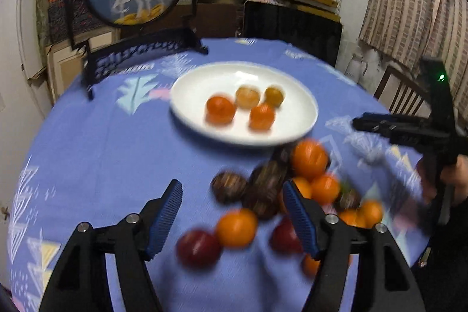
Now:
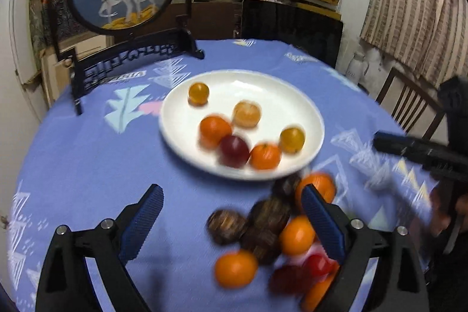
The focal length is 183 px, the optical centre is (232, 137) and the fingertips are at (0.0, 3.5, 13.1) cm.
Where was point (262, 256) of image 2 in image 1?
[263, 211]
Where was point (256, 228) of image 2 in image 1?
[256, 187]
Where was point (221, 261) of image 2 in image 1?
[223, 221]
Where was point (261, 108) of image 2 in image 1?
[260, 92]
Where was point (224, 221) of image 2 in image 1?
[227, 181]
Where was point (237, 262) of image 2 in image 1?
[238, 222]
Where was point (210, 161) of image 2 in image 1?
[216, 131]
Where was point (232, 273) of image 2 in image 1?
[234, 232]
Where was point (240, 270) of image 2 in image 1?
[241, 230]
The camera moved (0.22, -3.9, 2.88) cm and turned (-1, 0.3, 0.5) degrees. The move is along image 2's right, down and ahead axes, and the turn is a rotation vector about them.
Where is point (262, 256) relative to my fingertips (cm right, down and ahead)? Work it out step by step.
In image 1: (263, 211)
Lens distortion: too large to triangulate
Depth ≈ 13.8 cm
Right of the camera ≈ 2.8 cm
Down from the camera ≈ 10.8 cm
From the fingertips = (right, down, depth) - fingertips = (2.8, 10.8, 13.8) - (0.0, 3.5, 13.1) = (2.8, 7.3, 0.7) cm
Between the fingers? no
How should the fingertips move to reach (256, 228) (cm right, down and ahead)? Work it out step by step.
In image 1: (256, 187)
Lens distortion: too large to triangulate
Depth ≈ 15.2 cm
Right of the camera ≈ 2.2 cm
Down from the camera ≈ 8.4 cm
From the fingertips = (right, down, depth) - fingertips = (2.2, 8.4, 15.2) - (0.0, 3.5, 13.1) = (2.2, 4.9, 2.1) cm
Between the fingers? no
